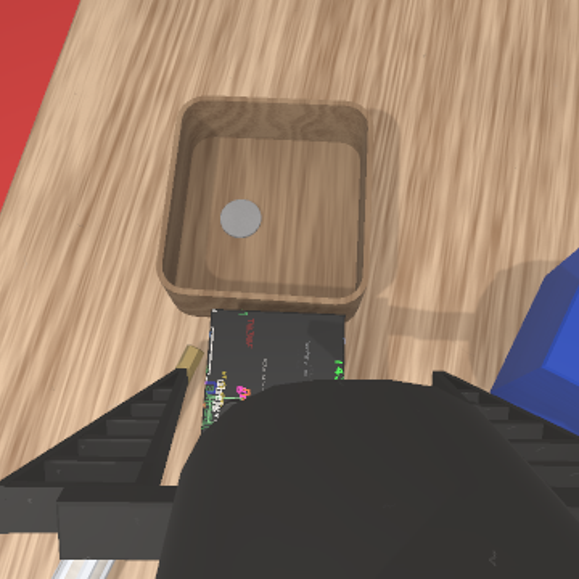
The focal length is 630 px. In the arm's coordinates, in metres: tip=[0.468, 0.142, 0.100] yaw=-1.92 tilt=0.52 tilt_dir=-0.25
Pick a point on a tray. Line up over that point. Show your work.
Tray: at (290, 195)
Spot straight below the gripper: (303, 410)
Error right in the image ~ -0.003 m
Error up in the image ~ 0.108 m
Image right, in the arm's axes = (cos(yaw), sin(yaw)) = (cos(-1.92), sin(-1.92)) = (-0.342, -0.940)
Image up, in the arm's axes = (-sin(yaw), cos(yaw)) = (0.940, -0.342)
Move = error right * image right + error up * image up = -0.003 * (-0.342, -0.940) + 0.108 * (0.940, -0.342) = (0.103, -0.034) m
Goal = tip + move = (0.468, 0.142) + (0.103, -0.034) = (0.571, 0.108) m
Distance to move = sqrt(0.103**2 + (-0.034)**2) = 0.108 m
Lined up before moving (within 0.02 m)? 0.108 >= 0.02, so no
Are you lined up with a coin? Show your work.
Coin: at (240, 219)
Spot straight below the gripper: (303, 410)
Error right in the image ~ -0.027 m
Error up in the image ~ 0.095 m
Image right, in the arm's axes = (cos(yaw), sin(yaw)) = (cos(-1.92), sin(-1.92)) = (-0.342, -0.940)
Image up, in the arm's axes = (-sin(yaw), cos(yaw)) = (0.940, -0.342)
Move = error right * image right + error up * image up = -0.027 * (-0.342, -0.940) + 0.095 * (0.940, -0.342) = (0.099, -0.007) m
Goal = tip + move = (0.468, 0.142) + (0.099, -0.007) = (0.567, 0.135) m
Distance to move = sqrt(0.099**2 + (-0.007)**2) = 0.099 m
Lined up (within 0.02 m)? 0.099 >= 0.02, so no
